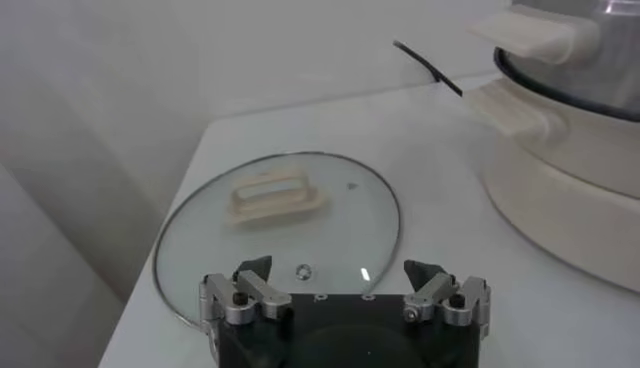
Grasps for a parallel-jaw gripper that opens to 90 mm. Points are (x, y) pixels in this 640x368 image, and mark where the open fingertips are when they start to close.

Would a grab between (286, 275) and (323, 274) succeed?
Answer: Yes

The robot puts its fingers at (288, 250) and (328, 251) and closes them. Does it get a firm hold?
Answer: No

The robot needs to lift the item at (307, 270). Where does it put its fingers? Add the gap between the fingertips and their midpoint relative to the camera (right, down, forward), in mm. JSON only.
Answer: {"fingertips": [[287, 273], [322, 272]], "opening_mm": 35, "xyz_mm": [-16, 84, 319]}

